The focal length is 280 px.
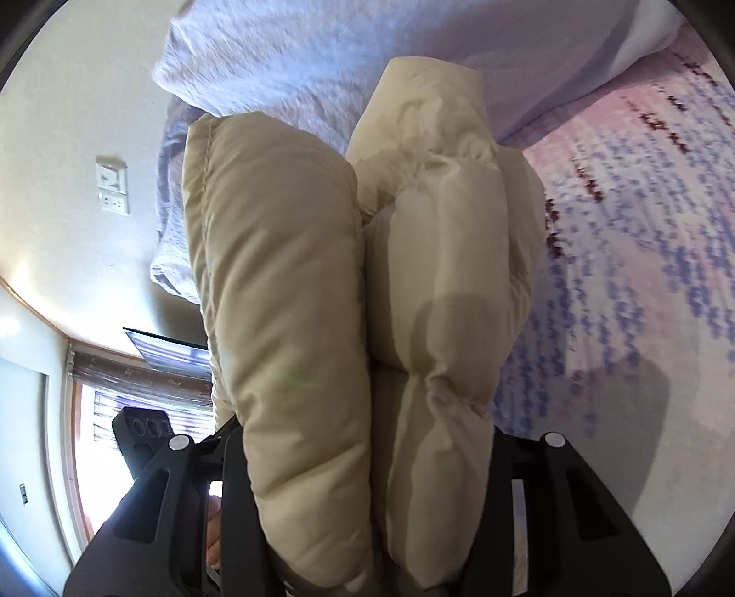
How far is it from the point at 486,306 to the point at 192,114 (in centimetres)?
36.5

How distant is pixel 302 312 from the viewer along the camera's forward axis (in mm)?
61

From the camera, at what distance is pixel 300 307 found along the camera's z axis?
61 millimetres

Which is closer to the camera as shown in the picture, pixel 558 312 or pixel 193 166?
pixel 193 166

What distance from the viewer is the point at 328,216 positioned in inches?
2.71

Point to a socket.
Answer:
(113, 184)

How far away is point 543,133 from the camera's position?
14.8 centimetres

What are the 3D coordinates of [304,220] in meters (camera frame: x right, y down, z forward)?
(-0.015, -0.019, 0.065)

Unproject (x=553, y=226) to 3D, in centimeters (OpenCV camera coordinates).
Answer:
(11.3, -4.3, 14.1)

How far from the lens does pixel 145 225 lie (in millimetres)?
530

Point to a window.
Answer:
[112, 410]

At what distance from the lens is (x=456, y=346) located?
0.208ft

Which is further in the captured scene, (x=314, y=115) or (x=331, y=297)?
(x=314, y=115)

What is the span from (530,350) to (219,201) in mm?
163

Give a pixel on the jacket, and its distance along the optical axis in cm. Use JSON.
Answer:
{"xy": [285, 285], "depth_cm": 6.1}

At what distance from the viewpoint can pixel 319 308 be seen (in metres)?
0.06

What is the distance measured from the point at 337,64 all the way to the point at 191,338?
1.16m

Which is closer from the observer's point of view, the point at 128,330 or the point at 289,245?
the point at 289,245

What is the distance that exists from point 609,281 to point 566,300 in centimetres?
3.0

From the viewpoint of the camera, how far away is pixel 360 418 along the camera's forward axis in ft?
0.21
